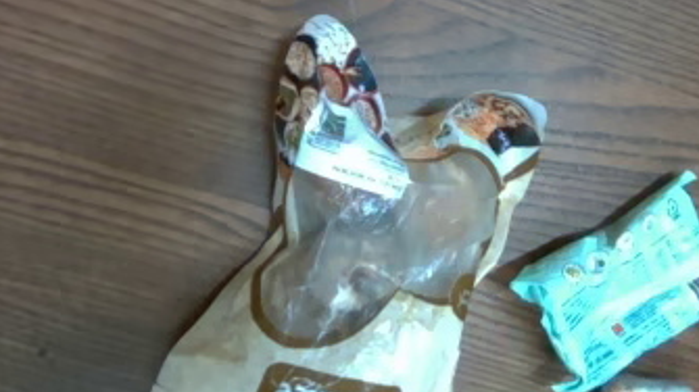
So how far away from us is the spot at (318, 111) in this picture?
About 0.293 meters
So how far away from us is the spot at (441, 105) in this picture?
About 0.356 meters
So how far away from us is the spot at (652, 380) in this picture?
About 0.346 meters
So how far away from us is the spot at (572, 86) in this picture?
About 0.363 meters
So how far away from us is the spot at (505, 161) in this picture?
About 0.317 meters
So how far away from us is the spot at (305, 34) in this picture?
About 0.303 meters
